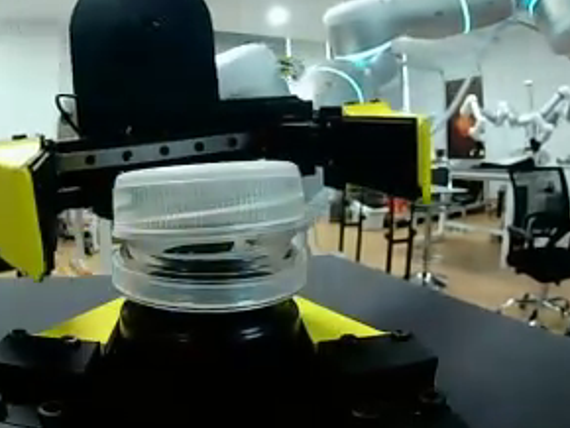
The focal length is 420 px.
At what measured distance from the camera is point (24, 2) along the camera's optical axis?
9.390 ft

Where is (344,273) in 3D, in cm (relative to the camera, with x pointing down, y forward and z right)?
(10.3, 70.1, 10.3)

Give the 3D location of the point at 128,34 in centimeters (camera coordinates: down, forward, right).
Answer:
(-8.2, 16.7, -7.0)

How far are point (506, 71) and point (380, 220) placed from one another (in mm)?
3099

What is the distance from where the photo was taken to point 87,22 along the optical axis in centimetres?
15.8

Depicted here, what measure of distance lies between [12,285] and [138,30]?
0.53 m

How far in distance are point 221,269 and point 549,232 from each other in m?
2.49

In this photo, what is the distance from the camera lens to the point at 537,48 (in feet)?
15.15

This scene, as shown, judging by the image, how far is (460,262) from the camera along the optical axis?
3.68 m

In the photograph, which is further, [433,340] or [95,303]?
[95,303]

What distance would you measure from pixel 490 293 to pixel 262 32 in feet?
12.33

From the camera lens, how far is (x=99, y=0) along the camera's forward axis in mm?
158

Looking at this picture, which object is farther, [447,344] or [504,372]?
[447,344]

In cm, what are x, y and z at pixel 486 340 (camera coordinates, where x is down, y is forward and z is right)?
(15.3, 43.1, 23.8)

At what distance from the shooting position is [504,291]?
2850 millimetres

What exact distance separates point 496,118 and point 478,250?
1.38m

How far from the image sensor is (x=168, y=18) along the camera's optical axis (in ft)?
0.57

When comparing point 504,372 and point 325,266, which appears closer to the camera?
point 504,372

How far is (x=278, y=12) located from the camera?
3.96m

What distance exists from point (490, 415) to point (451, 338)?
0.15 metres

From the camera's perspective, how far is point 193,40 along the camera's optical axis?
0.18 m

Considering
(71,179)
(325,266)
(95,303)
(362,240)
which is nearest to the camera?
(71,179)

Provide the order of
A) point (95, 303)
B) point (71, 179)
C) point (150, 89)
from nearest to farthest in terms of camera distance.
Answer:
point (71, 179)
point (150, 89)
point (95, 303)
